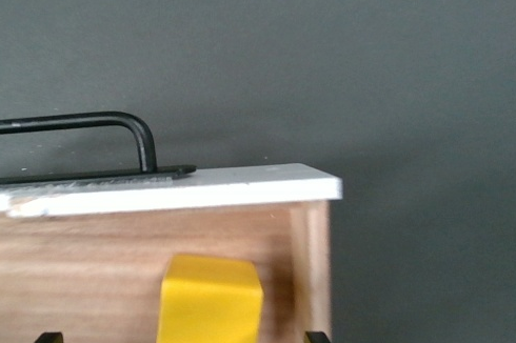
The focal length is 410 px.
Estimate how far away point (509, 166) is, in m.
0.351
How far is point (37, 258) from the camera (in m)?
0.242
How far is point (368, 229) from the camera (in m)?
0.363
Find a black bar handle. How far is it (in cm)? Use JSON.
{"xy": [96, 119], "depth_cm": 19.8}
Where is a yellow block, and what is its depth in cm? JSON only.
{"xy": [211, 296], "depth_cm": 19.4}
